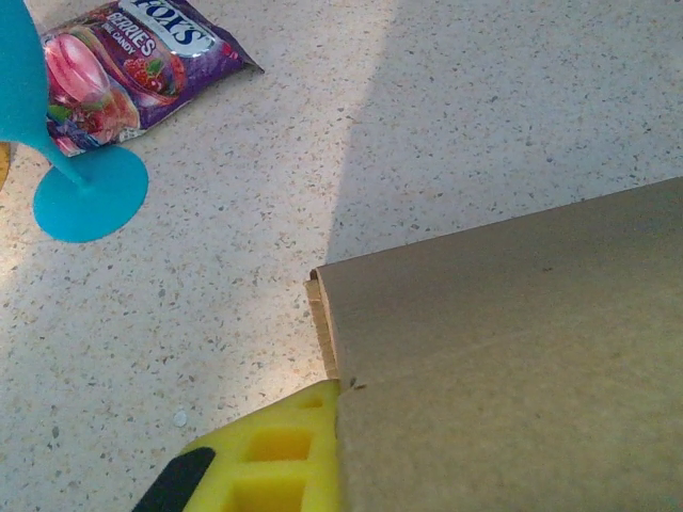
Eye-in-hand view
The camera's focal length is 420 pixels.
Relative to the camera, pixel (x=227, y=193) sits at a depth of 27 cm.
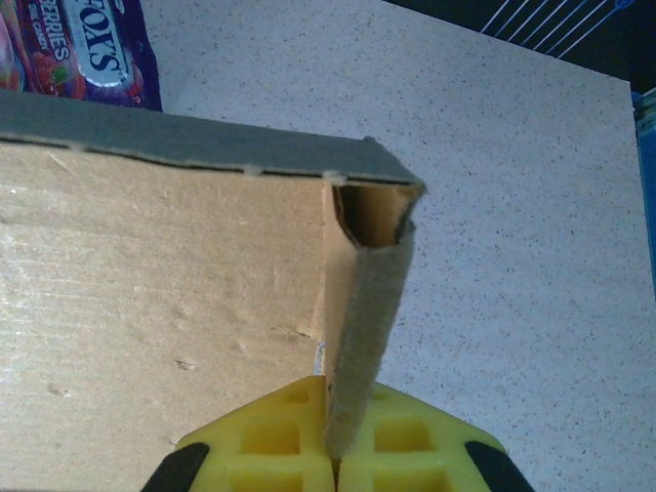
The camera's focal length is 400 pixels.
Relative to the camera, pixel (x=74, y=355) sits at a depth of 13 cm.
